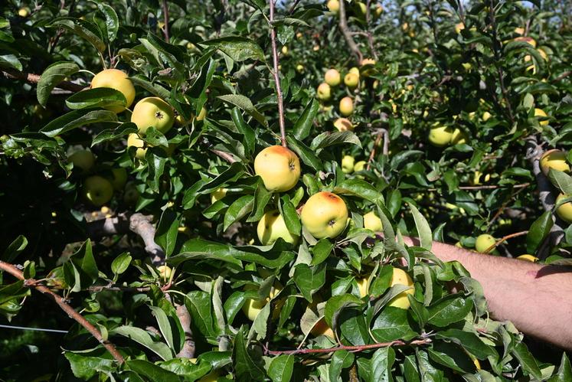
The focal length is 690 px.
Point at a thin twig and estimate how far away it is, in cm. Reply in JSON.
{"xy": [349, 347], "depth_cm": 99.0}
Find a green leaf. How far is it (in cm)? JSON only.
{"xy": [76, 121], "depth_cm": 103.4}
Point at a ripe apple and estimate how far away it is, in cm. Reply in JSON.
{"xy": [325, 215], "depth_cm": 102.8}
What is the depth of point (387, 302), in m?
1.015
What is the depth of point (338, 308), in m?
0.977
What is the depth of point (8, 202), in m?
1.360
